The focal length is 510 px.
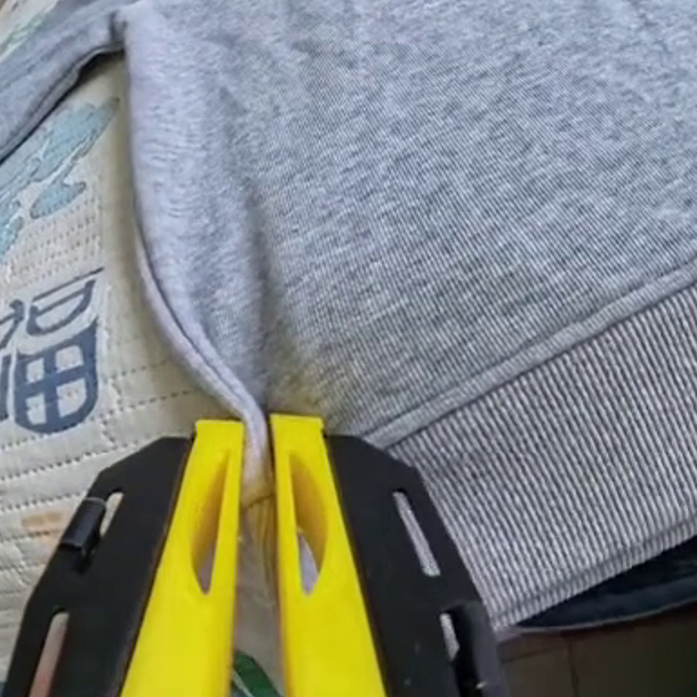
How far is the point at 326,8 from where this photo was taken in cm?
30.6

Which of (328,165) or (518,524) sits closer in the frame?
(518,524)

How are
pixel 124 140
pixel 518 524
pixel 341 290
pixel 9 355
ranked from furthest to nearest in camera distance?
pixel 124 140, pixel 9 355, pixel 341 290, pixel 518 524

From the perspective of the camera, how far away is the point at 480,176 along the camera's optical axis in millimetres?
212

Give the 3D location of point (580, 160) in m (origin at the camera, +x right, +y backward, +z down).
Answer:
(0.100, -0.202, -0.081)

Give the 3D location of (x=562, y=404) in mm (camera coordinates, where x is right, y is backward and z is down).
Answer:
(77, -175, 18)

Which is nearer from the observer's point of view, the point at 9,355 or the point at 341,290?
the point at 341,290

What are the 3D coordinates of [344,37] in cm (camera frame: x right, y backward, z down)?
(0.4, -28.4, -19.1)

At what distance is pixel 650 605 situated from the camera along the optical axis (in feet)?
0.544

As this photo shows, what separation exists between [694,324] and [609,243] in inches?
1.72

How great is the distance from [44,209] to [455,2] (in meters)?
0.318

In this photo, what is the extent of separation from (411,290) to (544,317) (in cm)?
5.2

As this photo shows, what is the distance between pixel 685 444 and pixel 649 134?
0.428 feet

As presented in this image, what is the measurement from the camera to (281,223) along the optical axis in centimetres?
23.4

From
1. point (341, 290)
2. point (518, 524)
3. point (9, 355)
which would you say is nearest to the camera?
point (518, 524)

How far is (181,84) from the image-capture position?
32.9cm

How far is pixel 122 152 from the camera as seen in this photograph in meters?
0.335

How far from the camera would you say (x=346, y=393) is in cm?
19.9

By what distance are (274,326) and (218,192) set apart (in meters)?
0.099

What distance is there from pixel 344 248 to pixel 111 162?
226 millimetres

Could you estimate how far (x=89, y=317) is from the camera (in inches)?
10.16

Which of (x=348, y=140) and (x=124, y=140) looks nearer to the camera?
(x=348, y=140)

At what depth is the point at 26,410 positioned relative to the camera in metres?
0.241
